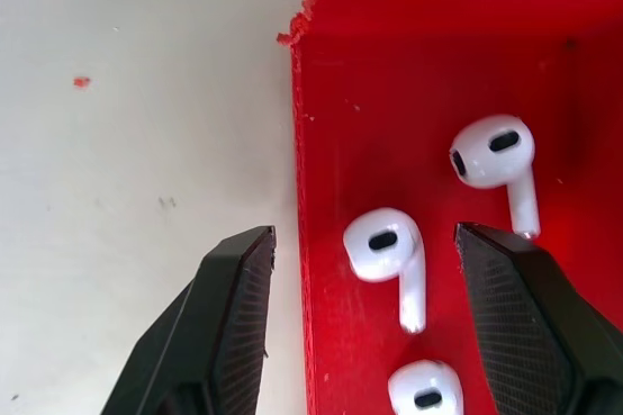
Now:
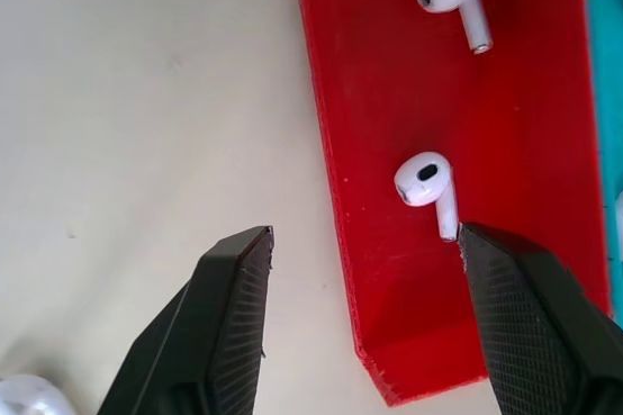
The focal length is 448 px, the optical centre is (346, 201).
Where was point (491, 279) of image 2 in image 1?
on the gripper
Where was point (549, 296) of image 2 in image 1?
on the gripper
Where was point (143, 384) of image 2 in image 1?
on the gripper
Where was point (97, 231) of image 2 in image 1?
[66, 376]
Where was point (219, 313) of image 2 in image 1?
on the gripper
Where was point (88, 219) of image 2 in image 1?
[57, 362]
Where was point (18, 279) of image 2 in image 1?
out of view
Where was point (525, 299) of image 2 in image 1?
on the gripper
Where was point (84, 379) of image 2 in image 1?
out of view
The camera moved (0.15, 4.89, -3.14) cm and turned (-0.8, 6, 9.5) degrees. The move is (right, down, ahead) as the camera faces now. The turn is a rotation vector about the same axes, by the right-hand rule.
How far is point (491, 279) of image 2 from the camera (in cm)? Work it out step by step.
In image 1: it moves with the camera, so can't triangulate
Depth by eye: about 8.4 cm
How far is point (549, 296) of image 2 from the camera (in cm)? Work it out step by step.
In image 1: it moves with the camera, so can't triangulate
Depth by eye: about 6.6 cm
